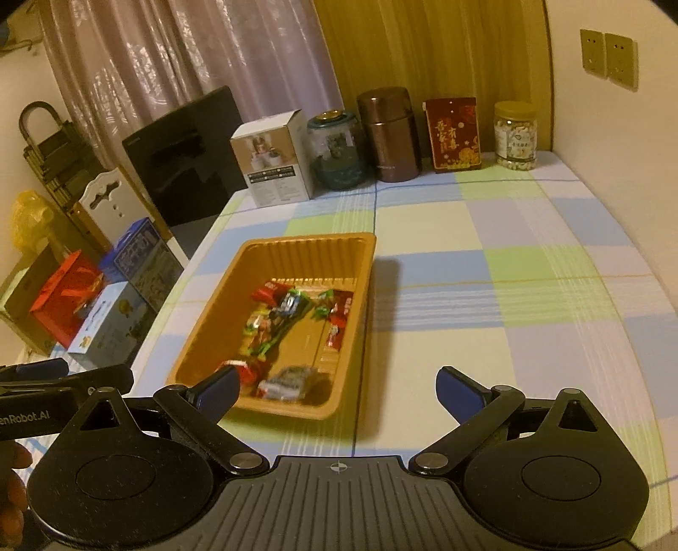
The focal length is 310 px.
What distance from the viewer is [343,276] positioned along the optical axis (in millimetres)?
469

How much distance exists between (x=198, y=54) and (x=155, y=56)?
264mm

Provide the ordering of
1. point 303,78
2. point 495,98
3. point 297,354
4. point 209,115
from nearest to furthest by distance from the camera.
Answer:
point 297,354 < point 495,98 < point 209,115 < point 303,78

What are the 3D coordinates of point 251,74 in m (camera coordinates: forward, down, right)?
(1.235, -1.066, -0.415)

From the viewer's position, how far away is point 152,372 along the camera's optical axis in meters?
0.424

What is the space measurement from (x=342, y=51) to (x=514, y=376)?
2.190 ft

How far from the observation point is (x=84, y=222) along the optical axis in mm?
1036

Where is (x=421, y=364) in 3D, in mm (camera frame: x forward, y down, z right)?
(338, 79, 94)

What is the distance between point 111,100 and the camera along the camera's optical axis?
1.278 metres

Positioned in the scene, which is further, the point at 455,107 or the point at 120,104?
the point at 120,104

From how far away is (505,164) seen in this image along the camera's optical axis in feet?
1.900

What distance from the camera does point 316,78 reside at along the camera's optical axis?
1.229m

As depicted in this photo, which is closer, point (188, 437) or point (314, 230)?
point (188, 437)

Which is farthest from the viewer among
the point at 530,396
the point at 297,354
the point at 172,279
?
the point at 172,279

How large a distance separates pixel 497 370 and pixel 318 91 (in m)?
1.451

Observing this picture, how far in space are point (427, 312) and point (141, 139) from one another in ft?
3.124

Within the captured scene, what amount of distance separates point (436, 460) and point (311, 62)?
1.568 metres

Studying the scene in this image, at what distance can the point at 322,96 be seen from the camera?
4.247 ft

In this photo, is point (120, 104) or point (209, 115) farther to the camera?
point (120, 104)

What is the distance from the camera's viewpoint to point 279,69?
1237mm

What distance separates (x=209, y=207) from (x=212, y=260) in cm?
43.6

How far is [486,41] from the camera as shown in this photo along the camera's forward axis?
1.491 ft

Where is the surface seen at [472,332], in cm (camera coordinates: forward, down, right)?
(34.8, 4.6, 15.9)
